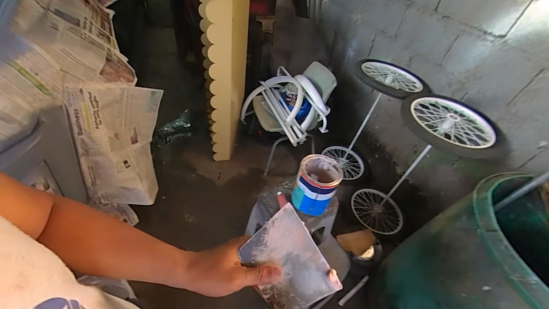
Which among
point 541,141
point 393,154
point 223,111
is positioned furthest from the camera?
point 393,154

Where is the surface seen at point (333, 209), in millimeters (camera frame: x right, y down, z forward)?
(261, 245, 1062)

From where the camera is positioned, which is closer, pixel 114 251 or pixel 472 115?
pixel 114 251

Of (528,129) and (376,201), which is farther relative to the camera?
(376,201)

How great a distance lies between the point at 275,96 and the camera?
1841mm

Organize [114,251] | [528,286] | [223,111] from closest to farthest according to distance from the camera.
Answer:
[114,251]
[528,286]
[223,111]

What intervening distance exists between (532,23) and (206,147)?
194.6cm

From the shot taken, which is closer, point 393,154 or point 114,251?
point 114,251

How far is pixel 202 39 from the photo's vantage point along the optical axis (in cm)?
178.2

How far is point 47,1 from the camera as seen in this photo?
3.037ft

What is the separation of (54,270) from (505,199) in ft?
4.43

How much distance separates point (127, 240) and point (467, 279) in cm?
95.2

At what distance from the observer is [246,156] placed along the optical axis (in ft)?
7.13

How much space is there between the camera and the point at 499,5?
1016 millimetres

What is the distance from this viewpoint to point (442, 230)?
907 millimetres

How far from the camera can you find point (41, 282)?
0.701ft

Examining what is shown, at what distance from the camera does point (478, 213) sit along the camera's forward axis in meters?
0.76

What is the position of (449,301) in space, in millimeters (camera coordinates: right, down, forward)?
(600, 503, 828)

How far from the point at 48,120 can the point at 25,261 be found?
889 millimetres

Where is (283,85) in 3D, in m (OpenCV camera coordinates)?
(0.070, -0.540, 1.855)

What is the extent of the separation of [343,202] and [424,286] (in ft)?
3.14

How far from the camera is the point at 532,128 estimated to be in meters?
1.03

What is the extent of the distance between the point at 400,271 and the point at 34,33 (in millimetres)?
1731
